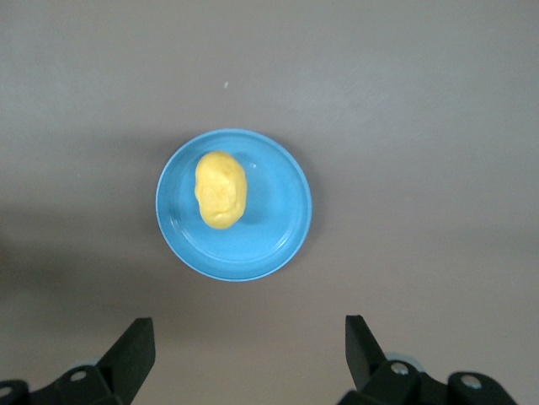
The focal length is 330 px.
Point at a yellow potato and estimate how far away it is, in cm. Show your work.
Pixel: (220, 176)
Edge pixels: (219, 229), (222, 152)
Span in the image = √((222 − 219)² + (229 − 152)²) = 77 px
Real span ≈ 9.1 cm
Depth = focal length × real span ÷ span in the image = 330 × 9.1 ÷ 77 = 39.0 cm
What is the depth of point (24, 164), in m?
0.44
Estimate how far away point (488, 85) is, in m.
0.39
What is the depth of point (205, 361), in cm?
49.5
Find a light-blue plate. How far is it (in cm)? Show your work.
Pixel: (244, 252)
Edge pixels: (156, 205), (311, 205)
Span in the image = 311 − 156 = 155 px
Real span ≈ 19.9 cm
Depth = focal length × real span ÷ span in the image = 330 × 19.9 ÷ 155 = 42.4 cm
